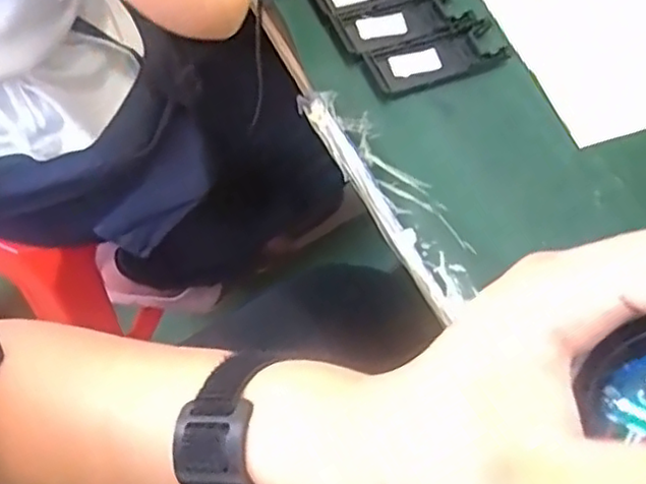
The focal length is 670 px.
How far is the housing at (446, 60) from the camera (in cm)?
48.8
